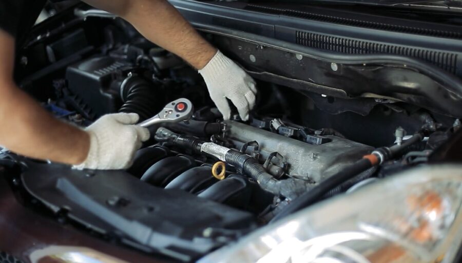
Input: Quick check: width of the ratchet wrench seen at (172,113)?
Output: approx. 0.05 m
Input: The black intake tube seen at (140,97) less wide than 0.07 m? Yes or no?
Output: no
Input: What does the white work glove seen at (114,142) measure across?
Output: approx. 0.12 m
